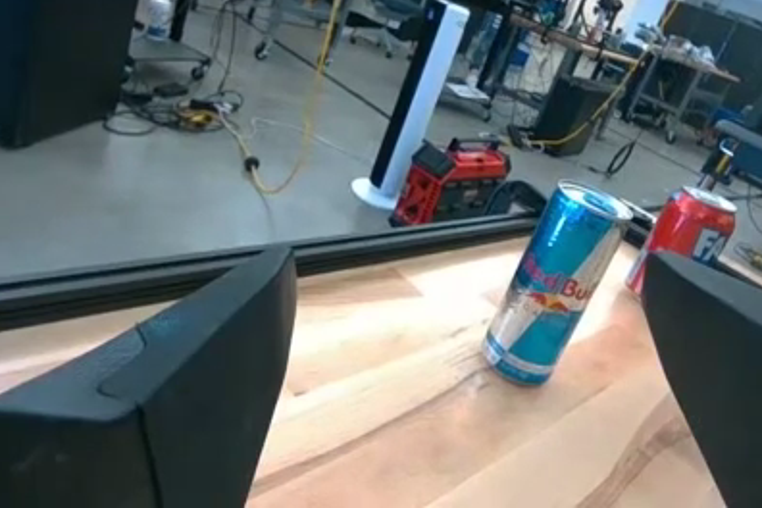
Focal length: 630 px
The maximum extent of the blue-and-silver can at 555,287 is roughly 5.4 in.
The z-distance from the camera to the blue-and-silver can at 555,287 is 15.3 in.
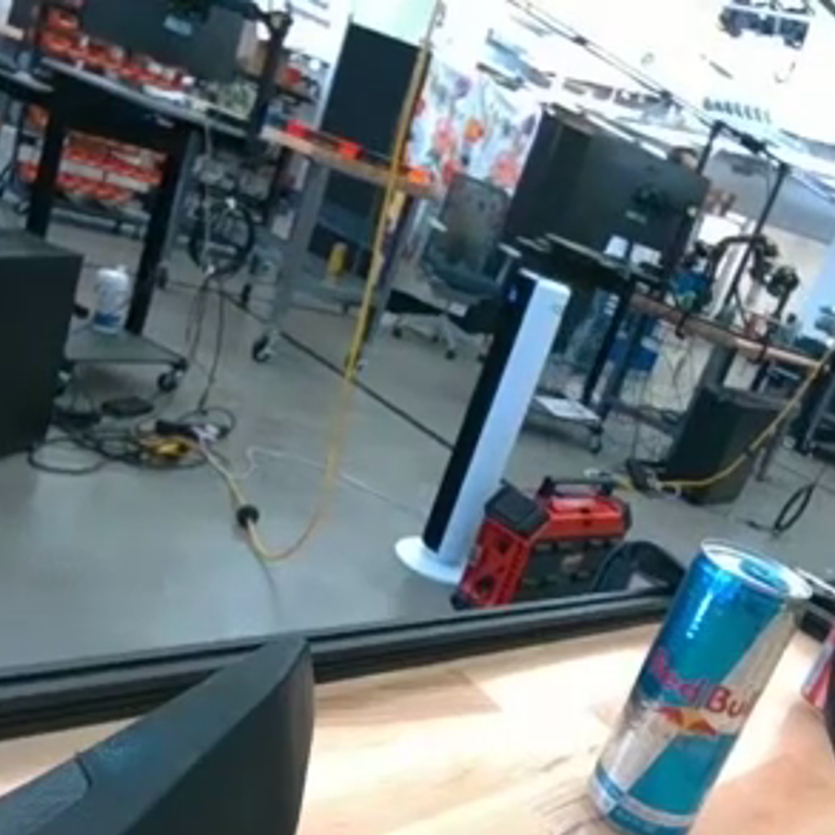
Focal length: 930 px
The maximum extent of the blue-and-silver slim can at 693,693 is roughly 5.4 in.
The z-distance from the camera to the blue-and-silver slim can at 693,693 is 15.3 in.
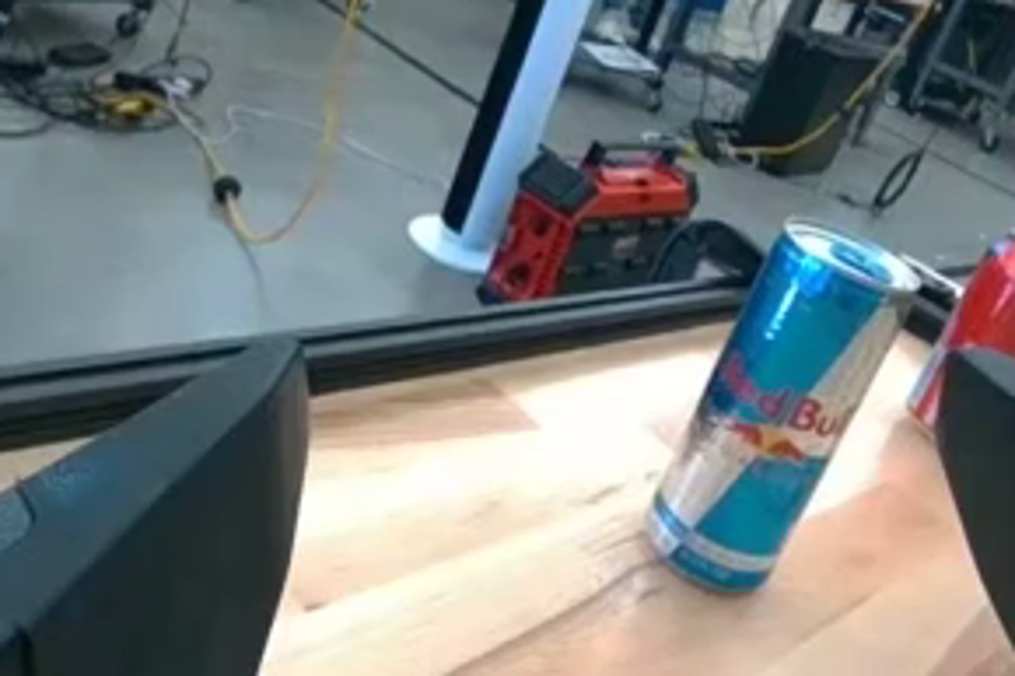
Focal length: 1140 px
The maximum extent of the blue can at 775,408 is roughly 5.3 in.
The z-distance from the camera to the red can at 1013,313 is 22.8 in.
